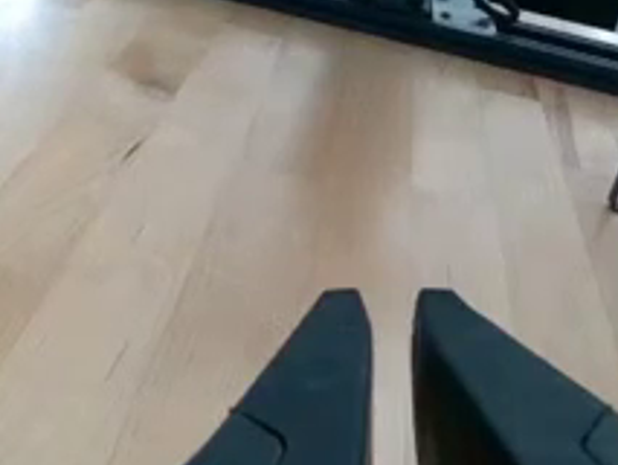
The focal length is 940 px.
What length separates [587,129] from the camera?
65.7 centimetres

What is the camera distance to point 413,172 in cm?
52.9

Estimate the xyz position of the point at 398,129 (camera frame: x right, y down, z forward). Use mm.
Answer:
(55, -64, 578)

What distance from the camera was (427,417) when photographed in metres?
0.093

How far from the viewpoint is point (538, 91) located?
70.2cm

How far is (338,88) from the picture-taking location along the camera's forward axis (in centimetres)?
62.0

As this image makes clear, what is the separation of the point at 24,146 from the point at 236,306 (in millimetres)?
151

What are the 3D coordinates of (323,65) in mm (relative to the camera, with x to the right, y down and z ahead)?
(10, -117, 652)

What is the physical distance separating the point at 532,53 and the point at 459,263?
328 mm

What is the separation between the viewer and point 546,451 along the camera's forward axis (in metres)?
0.069

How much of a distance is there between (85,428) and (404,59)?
458mm

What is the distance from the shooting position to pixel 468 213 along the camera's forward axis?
1.644ft

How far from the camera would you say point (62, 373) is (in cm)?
32.5

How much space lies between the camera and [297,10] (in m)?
0.733

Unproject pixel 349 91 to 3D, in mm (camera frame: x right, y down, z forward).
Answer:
(27, -94, 619)
